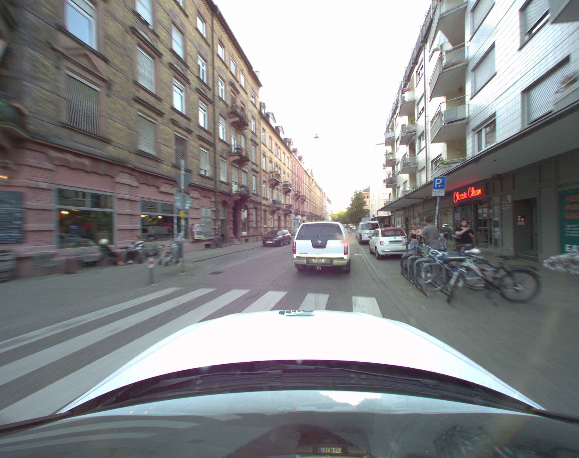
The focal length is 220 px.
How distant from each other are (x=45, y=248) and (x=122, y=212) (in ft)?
9.73

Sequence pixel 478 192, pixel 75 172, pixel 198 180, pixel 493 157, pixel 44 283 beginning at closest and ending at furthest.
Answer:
pixel 44 283 < pixel 493 157 < pixel 75 172 < pixel 478 192 < pixel 198 180

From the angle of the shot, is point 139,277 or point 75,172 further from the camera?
point 75,172

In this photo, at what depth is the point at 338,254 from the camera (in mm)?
6473

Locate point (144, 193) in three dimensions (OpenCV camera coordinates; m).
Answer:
(-7.72, -1.75, 11.21)

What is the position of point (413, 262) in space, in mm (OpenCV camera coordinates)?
(3441, 977, 6213)

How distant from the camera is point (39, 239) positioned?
285 inches

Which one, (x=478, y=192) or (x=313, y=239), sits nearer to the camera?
(x=313, y=239)

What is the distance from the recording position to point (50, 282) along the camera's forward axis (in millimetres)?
6396

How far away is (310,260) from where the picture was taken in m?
6.70

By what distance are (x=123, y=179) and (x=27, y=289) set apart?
19.0ft

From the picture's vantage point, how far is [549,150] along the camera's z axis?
20.8ft

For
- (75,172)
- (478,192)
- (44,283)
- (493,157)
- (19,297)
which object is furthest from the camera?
(478,192)

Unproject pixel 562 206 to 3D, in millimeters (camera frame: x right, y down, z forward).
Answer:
(8017, -627, 6461)

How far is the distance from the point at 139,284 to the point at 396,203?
2210cm

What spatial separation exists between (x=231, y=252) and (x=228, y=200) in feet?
21.2

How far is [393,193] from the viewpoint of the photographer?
28.2 metres

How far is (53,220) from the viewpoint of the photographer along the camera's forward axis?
7.58 metres

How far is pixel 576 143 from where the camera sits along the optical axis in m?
5.79

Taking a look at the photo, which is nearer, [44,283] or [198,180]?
[44,283]

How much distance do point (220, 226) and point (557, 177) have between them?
58.2 ft

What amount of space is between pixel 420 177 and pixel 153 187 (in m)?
19.2

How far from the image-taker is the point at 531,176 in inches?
296
